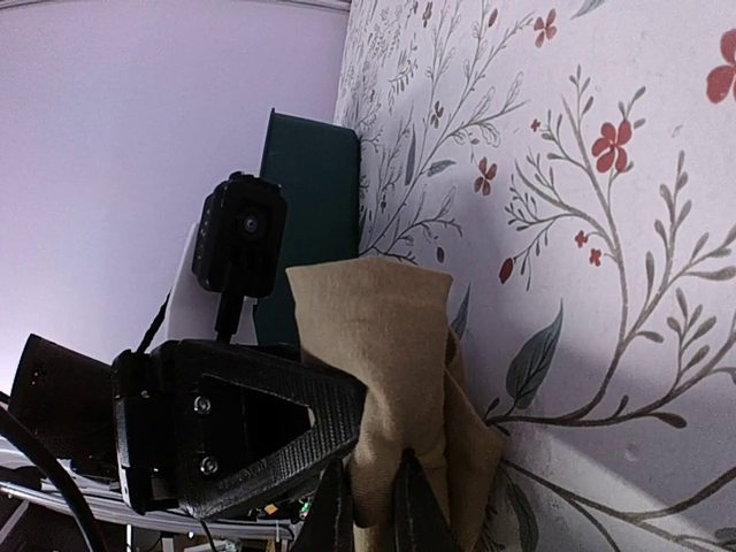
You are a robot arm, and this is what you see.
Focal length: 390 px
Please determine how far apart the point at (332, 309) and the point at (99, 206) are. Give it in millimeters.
~644 mm
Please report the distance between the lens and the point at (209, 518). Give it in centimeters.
~10.8 cm
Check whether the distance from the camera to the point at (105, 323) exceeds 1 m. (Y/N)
N
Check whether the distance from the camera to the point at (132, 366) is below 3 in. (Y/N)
N
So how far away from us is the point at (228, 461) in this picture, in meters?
~0.117 m
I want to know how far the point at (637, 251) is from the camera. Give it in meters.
~0.065 m
